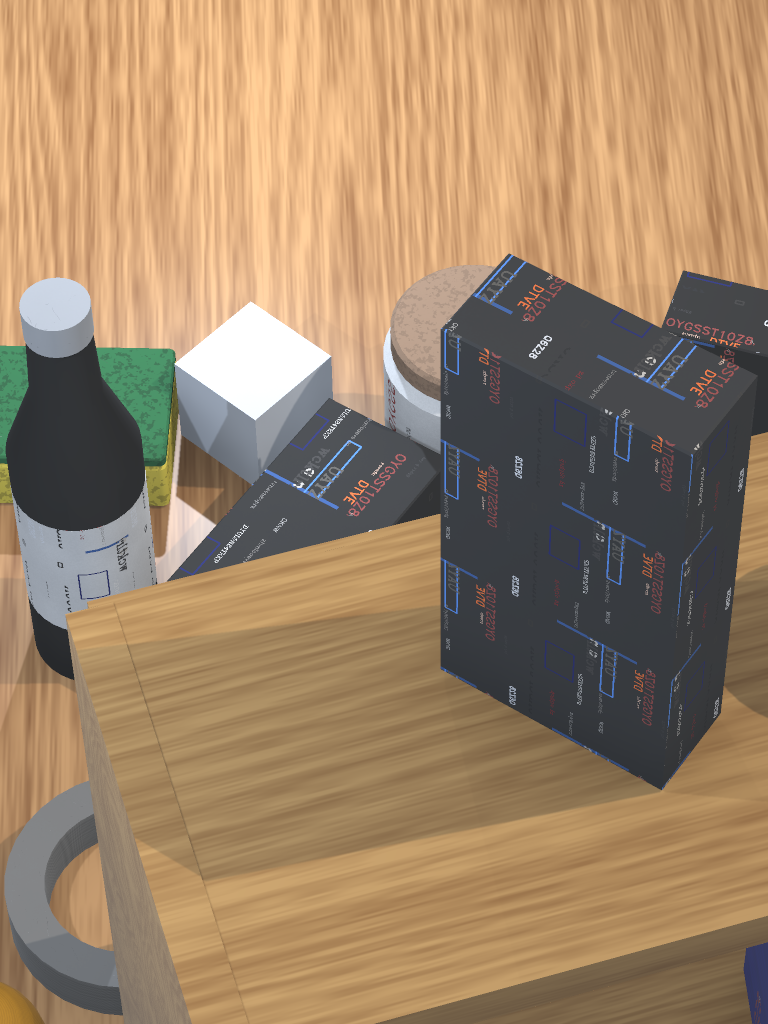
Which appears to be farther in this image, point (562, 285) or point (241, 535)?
point (241, 535)

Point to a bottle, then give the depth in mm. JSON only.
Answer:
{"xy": [74, 472], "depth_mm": 1492}

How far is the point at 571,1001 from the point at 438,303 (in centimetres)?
33.7

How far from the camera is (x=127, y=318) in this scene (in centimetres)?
174.7

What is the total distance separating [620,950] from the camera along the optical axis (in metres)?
1.16

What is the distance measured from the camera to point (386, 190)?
5.904ft

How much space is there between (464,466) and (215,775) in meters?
0.15

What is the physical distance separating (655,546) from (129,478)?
1.503ft

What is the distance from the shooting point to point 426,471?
1590mm

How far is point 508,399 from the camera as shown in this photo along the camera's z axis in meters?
1.09

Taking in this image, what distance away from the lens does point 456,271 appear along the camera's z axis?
63.72 inches

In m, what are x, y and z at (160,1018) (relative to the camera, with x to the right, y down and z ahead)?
(-0.082, 0.187, 1.271)

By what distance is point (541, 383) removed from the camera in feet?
3.52

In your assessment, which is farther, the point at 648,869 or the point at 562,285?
the point at 648,869

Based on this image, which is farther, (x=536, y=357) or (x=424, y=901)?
(x=424, y=901)

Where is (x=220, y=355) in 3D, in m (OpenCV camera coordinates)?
(-0.079, -0.075, 1.660)

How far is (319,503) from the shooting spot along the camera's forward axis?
1579mm

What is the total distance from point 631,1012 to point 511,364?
48.0cm
